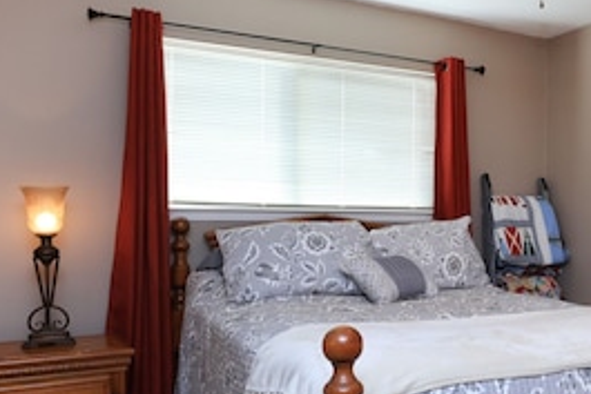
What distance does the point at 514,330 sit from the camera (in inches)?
80.5

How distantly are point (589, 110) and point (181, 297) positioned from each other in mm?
2704

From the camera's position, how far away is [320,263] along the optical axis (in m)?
3.18

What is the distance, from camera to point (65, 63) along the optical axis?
3.52m

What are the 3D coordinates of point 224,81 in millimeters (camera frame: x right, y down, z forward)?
(-339, -612, 3779)

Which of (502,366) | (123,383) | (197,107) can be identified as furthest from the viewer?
(197,107)

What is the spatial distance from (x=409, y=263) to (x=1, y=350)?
1.76 metres

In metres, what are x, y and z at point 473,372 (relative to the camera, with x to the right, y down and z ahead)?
(0.47, 0.47, 1.69)

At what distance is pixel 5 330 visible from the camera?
11.2ft

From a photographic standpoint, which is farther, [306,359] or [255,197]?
[255,197]

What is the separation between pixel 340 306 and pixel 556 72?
2573mm

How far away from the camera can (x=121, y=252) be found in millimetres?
3459

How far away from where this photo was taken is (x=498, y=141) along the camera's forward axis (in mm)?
4301

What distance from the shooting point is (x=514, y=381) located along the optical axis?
5.64 ft

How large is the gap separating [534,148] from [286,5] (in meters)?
1.89

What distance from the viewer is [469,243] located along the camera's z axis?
11.4 ft

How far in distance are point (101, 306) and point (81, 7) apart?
1431mm

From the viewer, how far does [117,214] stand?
141 inches

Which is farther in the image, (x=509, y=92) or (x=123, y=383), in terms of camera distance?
(x=509, y=92)

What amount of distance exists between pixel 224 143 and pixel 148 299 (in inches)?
35.6

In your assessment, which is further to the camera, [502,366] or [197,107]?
[197,107]

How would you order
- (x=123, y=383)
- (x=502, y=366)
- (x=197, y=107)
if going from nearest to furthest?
1. (x=502, y=366)
2. (x=123, y=383)
3. (x=197, y=107)

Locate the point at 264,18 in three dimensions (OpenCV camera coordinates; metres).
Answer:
(-0.13, -0.97, 3.82)
